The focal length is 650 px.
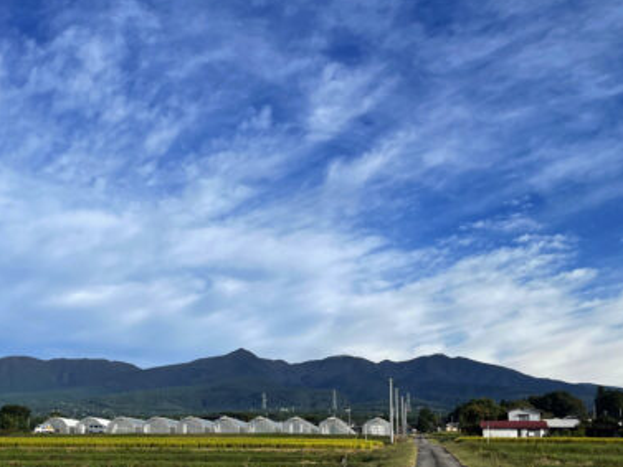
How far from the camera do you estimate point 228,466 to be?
50835 millimetres

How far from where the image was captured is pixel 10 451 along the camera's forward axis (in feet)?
240

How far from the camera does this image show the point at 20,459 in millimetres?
58597

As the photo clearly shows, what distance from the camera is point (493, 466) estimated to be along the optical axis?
160 ft

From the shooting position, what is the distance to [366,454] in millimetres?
70862

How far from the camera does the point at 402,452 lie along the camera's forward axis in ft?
234

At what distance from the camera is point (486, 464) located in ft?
167

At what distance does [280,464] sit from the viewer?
173ft

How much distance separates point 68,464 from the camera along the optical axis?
52956 mm
